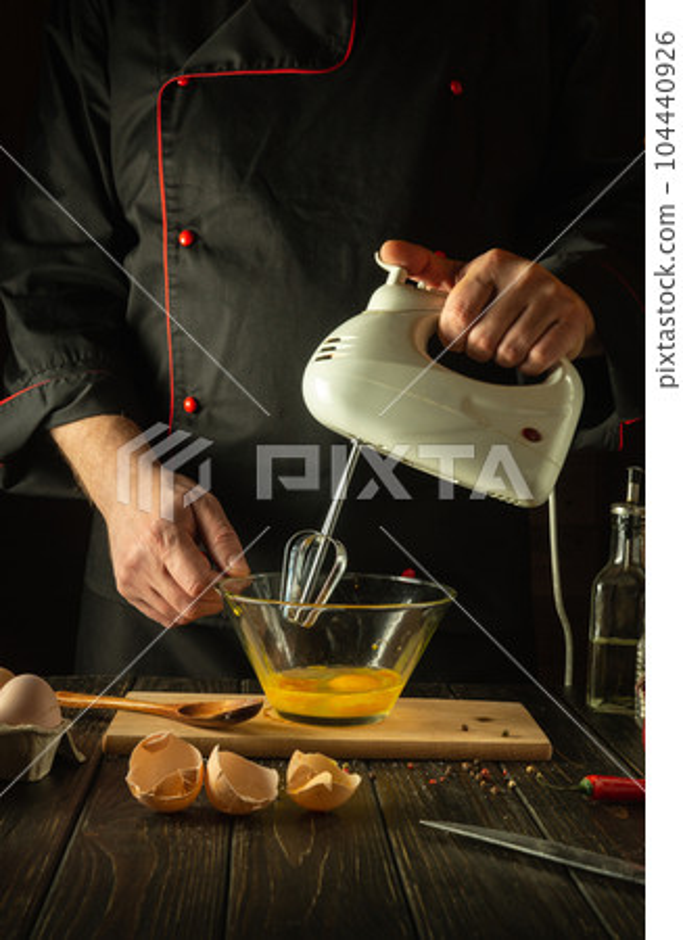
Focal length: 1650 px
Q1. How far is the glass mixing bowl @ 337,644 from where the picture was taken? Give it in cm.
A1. 122.5 cm

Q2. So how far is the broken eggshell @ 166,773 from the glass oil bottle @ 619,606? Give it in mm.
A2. 417 mm

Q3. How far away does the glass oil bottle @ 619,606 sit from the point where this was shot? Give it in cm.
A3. 130.1 cm

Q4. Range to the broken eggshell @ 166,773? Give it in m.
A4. 1.067 m

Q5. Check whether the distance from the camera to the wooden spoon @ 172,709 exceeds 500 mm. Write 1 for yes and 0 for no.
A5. 1

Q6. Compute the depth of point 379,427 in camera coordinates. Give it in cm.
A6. 117.3 cm

